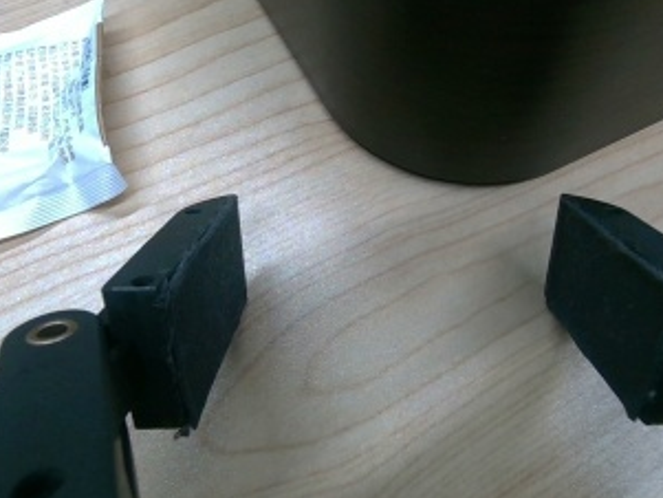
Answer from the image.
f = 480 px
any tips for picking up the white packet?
pinch it gently so it doesn't tear
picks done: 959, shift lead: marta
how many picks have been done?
959 picks
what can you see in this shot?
there's a white printed sachet, a dark object with a rounded corner and two black gripper fingers over a light wood-grain surface.
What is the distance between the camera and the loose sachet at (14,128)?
125 millimeters
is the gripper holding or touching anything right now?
no, its jaws are open with nothing between them.
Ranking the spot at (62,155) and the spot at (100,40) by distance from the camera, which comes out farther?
the spot at (100,40)
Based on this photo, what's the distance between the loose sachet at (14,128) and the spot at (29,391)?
96 millimeters
